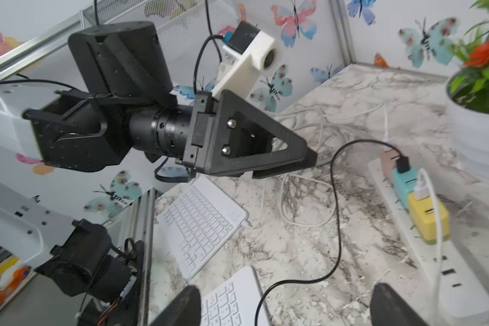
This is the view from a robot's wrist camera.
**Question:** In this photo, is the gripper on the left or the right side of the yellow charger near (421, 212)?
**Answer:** Left.

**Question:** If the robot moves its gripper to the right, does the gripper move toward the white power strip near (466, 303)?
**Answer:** Yes.

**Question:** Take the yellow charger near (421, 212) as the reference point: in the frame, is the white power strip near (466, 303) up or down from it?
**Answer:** Down.

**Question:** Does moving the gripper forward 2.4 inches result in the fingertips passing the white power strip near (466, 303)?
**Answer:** No.

